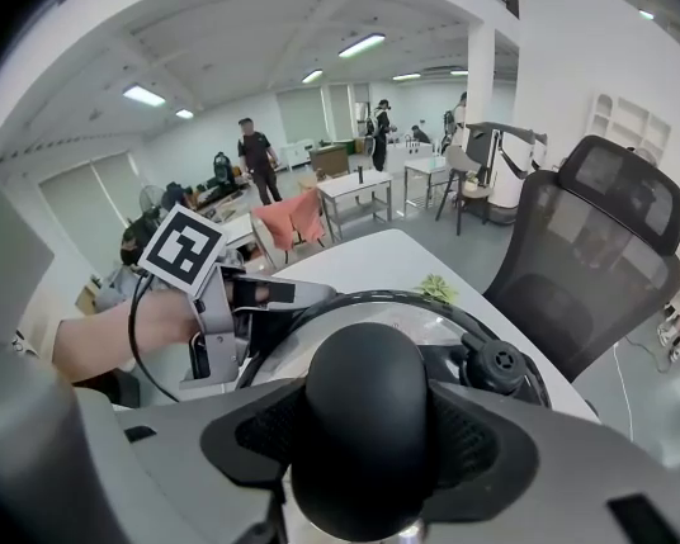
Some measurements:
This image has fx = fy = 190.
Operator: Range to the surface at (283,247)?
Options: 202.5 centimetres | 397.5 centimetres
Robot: 202.5 centimetres
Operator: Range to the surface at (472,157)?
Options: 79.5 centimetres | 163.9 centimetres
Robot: 163.9 centimetres
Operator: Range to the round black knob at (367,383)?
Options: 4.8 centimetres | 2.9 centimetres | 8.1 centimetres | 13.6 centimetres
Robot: 8.1 centimetres
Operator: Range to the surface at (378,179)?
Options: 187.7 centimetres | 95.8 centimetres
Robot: 187.7 centimetres
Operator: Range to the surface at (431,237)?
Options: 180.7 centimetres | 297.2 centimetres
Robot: 180.7 centimetres
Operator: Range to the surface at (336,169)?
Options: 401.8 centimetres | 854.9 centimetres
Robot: 401.8 centimetres
